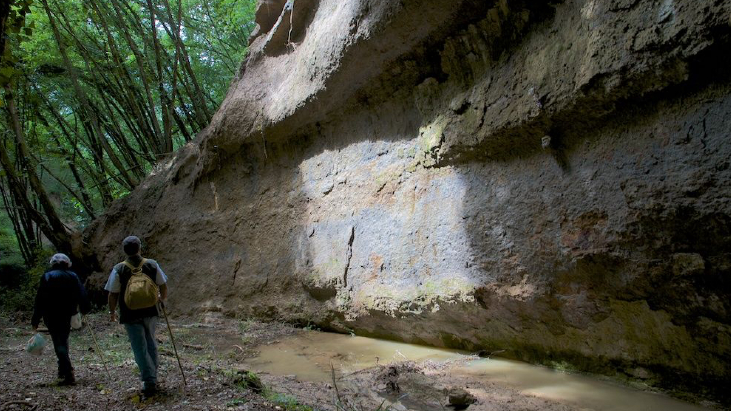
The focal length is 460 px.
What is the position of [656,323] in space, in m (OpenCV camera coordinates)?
(2.13, 0.87, 3.38)

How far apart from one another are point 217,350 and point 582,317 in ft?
13.5

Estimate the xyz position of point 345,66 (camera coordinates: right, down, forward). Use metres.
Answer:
(-0.25, -1.72, 5.75)

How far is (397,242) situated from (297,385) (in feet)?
6.58

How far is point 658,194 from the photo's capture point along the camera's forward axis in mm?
3189

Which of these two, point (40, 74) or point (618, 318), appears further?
point (40, 74)

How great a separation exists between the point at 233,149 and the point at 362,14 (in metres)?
3.83

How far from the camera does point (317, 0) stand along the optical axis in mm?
6712

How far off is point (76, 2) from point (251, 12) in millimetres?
3922

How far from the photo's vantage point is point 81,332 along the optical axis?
23.9 feet

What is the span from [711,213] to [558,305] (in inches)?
53.3

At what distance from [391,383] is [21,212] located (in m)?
13.1

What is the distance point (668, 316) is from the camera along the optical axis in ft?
10.8

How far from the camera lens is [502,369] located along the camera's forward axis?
424 centimetres

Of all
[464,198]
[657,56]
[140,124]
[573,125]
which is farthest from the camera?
[140,124]

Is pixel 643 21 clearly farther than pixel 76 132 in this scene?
No

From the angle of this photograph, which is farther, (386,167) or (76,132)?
(76,132)

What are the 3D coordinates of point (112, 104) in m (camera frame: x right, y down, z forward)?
(-6.18, -2.47, 11.35)

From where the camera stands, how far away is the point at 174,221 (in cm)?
883

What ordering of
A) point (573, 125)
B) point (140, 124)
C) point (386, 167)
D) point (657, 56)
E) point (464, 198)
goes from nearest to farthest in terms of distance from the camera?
point (657, 56)
point (573, 125)
point (464, 198)
point (386, 167)
point (140, 124)

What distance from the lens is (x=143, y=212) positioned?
9422 millimetres

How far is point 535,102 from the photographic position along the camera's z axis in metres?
3.92

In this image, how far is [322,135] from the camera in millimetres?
6947
